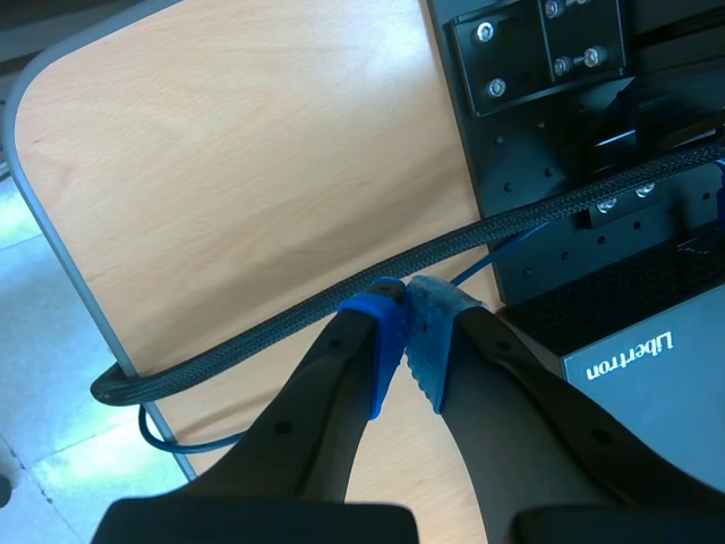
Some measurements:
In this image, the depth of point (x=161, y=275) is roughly 25.6 centimeters.
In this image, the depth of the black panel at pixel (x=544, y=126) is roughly 27.8 centimeters.
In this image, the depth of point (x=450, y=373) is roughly 10.7 centimeters.
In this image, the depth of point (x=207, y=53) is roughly 23.1 centimeters.
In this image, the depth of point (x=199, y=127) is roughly 24.0 centimeters.
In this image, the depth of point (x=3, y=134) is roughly 22.1 centimeters.
